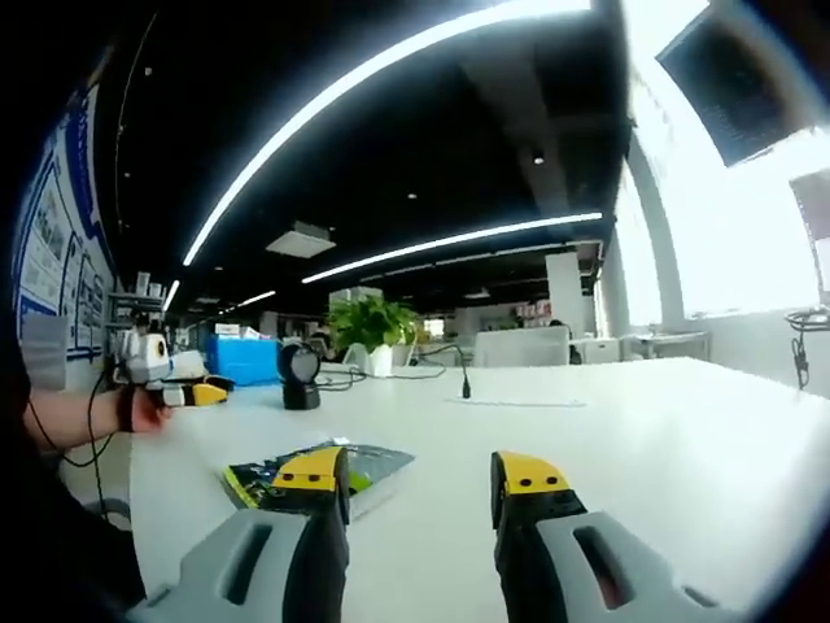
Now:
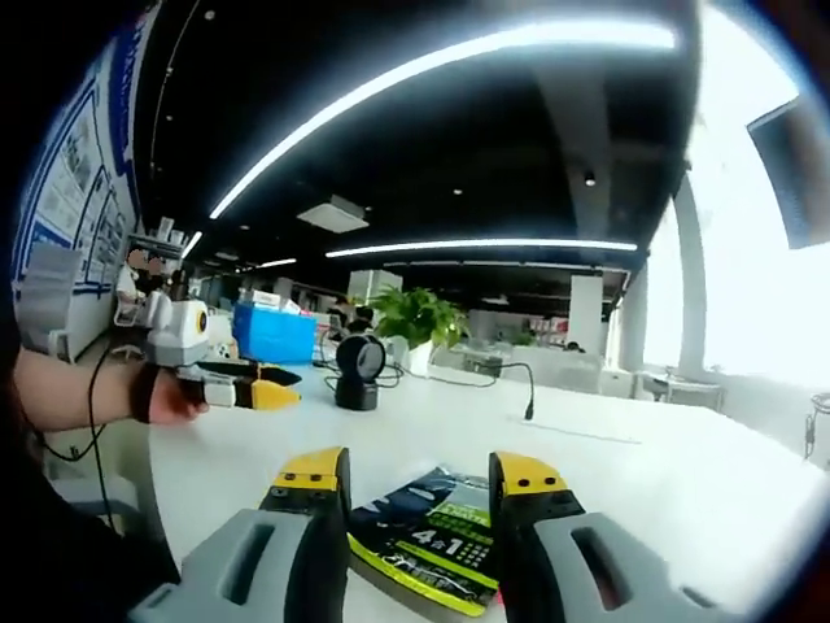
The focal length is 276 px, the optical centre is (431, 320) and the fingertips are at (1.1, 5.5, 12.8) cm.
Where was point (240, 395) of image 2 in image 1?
[187, 396]
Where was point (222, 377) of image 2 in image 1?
[175, 384]
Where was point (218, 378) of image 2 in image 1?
[172, 385]
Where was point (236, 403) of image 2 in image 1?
[185, 402]
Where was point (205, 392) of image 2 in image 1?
[164, 398]
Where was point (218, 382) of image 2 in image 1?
[172, 388]
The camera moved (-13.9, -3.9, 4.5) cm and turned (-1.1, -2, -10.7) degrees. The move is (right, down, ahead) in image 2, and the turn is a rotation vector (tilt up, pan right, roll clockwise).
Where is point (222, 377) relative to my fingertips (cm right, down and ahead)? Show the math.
Same point in image 1: (175, 384)
Lens distortion: too large to triangulate
Depth by eye ≈ 21.7 cm
Right of the camera ≈ -21.3 cm
Down from the camera ≈ 5.8 cm
From the fingertips = (right, down, depth) - fingertips = (-21.3, 5.8, 21.7) - (1.1, 5.5, 12.8) = (-22.4, 0.3, 8.9) cm
Between the fingers? no
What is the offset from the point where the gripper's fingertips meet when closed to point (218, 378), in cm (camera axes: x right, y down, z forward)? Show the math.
Same point in image 1: (172, 385)
Lens distortion: too large to triangulate
Depth by eye ≈ 21.2 cm
Right of the camera ≈ -21.4 cm
Down from the camera ≈ 5.8 cm
From the fingertips = (right, down, depth) - fingertips = (-21.4, 5.8, 21.2) - (1.1, 5.5, 12.8) = (-22.5, 0.3, 8.4) cm
Between the fingers? no
